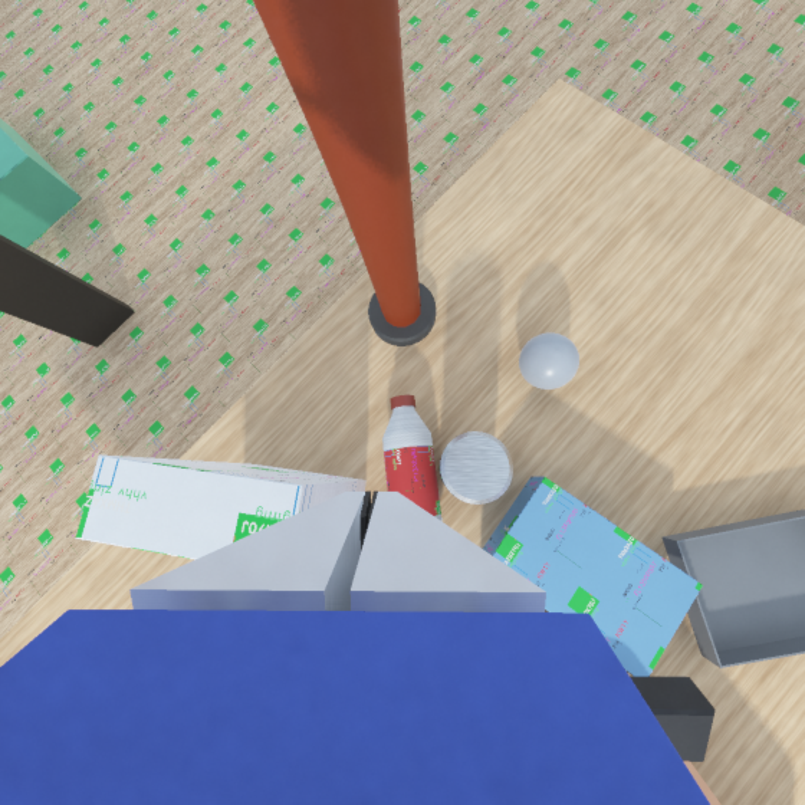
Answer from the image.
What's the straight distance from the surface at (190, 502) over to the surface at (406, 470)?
about 21.2cm
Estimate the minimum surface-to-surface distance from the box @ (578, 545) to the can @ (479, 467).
about 3.4cm
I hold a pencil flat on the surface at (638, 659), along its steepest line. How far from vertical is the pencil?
about 90°
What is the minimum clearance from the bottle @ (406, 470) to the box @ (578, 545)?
about 5.4cm
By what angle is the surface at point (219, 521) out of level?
about 0°
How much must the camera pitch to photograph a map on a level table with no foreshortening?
about 12°
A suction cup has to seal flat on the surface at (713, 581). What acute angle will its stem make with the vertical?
about 0°
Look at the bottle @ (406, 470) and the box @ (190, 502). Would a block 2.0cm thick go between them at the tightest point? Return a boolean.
true
